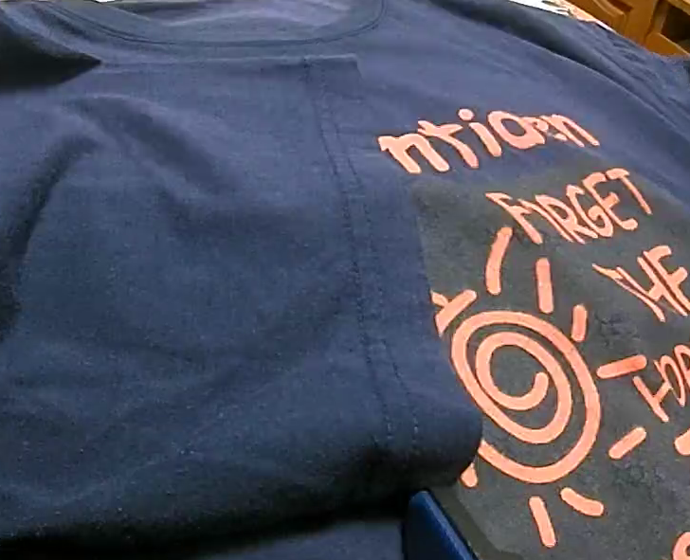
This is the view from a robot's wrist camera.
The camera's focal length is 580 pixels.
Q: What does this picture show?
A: A close view of a T-shirt with its sleeve lying across the front, partly covering a printed design of a spiral sun and lettering.
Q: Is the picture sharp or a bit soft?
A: It is a bit soft and grainy, though the larger printed letters can still be read.
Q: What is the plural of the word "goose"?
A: Geese
Q: how far away is the navy T-shirt at (x=161, y=293) from the camera in this shot
(Unit: centimeters) Number only.
A: 13.6
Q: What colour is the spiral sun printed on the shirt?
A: The spiral sun is a salmon-orange colour.
Q: Checking: how far is the navy T-shirt at (x=161, y=293) from pixel (x=218, y=297), in centimeters? Number only.
A: 1.4
Q: how far pixel (x=144, y=123) from pixel (x=298, y=190)
(Unit: centimeters) Number only.
A: 5.7
